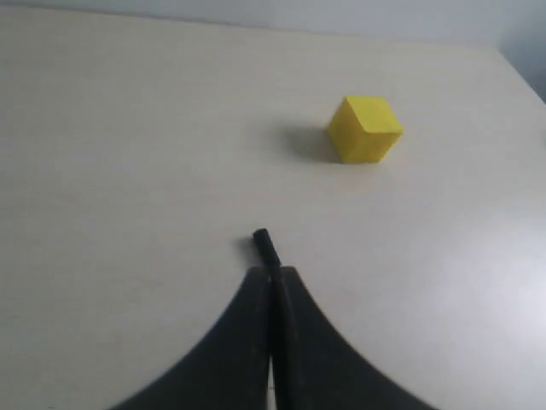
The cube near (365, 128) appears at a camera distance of 498 mm.
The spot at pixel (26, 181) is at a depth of 380 mm.
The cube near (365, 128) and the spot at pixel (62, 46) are 368 mm apart.
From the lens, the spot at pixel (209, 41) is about 594 mm away.
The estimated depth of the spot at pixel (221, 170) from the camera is 461 mm.
